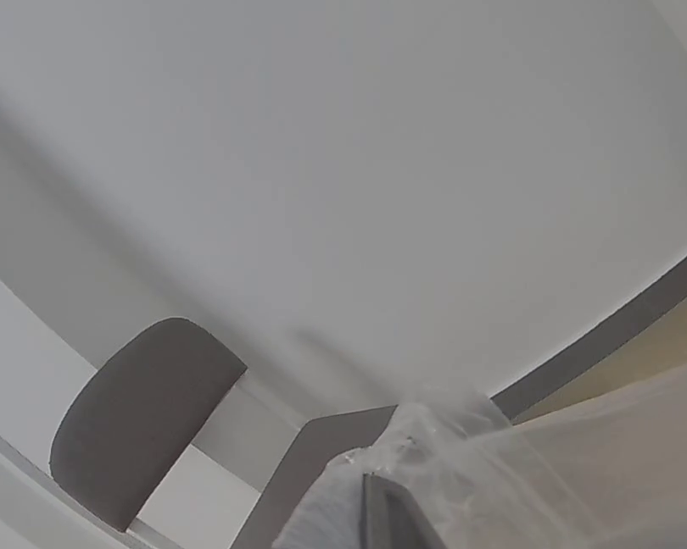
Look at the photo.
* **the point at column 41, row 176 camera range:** 36.2 in
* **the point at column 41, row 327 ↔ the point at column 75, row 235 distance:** 10.1 in
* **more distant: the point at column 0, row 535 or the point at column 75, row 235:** The point at column 0, row 535
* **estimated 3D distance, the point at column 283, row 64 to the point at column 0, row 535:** 63.2 in
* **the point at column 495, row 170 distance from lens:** 30.1 in
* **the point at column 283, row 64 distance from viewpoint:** 29.0 in
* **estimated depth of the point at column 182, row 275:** 38.7 in
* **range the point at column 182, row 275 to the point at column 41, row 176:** 17.1 in
